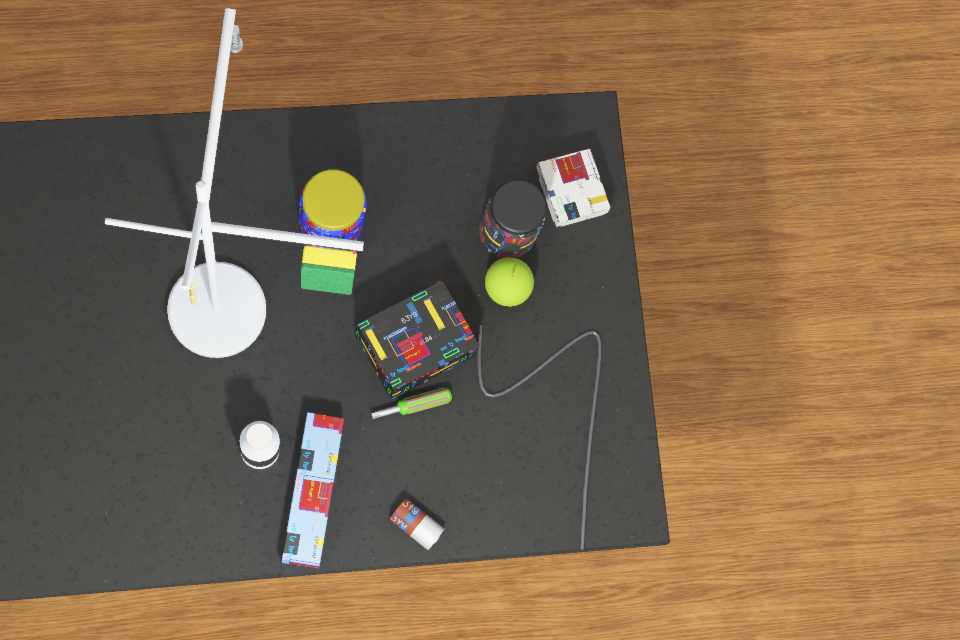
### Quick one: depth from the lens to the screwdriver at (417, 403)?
7.3 feet

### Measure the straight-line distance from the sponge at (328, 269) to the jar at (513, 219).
1.2 feet

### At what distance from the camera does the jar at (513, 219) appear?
7.2 feet

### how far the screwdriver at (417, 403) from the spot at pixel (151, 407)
1.1 feet

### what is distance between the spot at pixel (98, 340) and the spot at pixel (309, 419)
0.9 feet

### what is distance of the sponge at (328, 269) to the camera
6.3 feet

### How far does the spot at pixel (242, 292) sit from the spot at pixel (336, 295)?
0.4 feet

